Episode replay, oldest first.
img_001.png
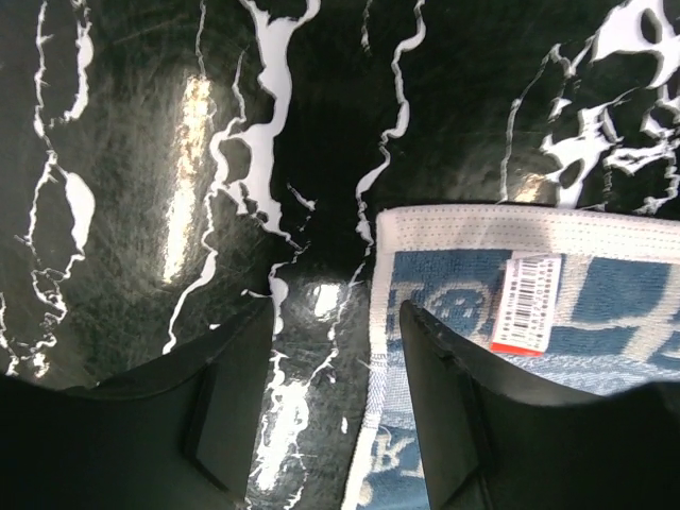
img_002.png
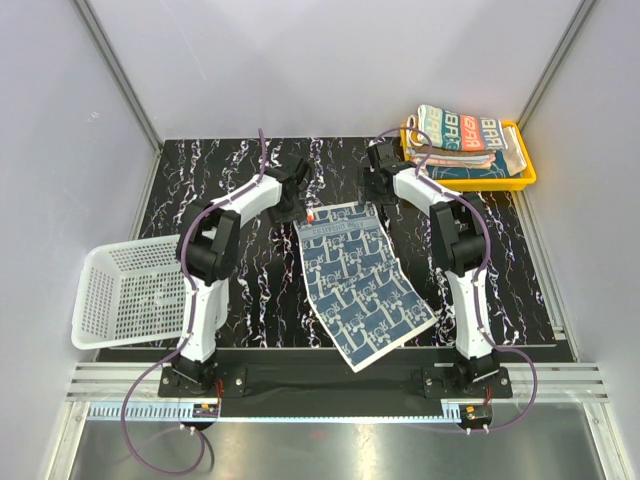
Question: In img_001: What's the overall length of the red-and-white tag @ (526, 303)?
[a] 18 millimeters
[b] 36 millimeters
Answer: [b]

